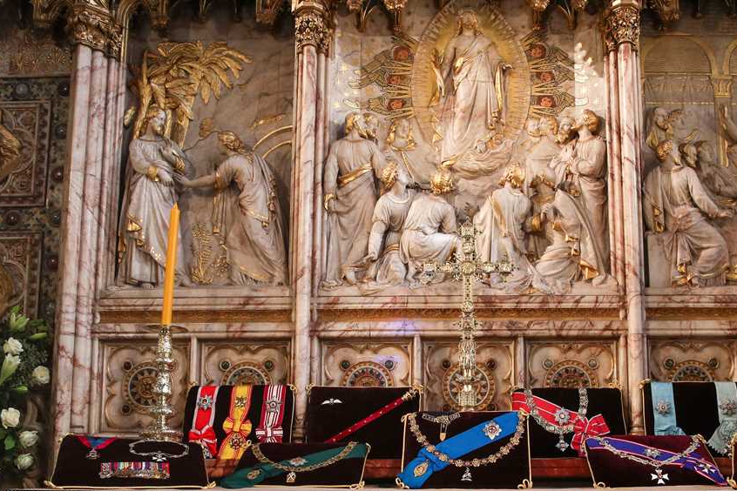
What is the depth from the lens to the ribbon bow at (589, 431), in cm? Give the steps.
Edge pixels: (583, 416), (583, 455)
Actual size across the view ≈ 30.1 cm
Apparent size = 455 - 416 = 39 px
Focal length ≈ 900 px
Depth = focal length · actual size / apparent size = 900 · 30.1 / 39 = 694.6 cm
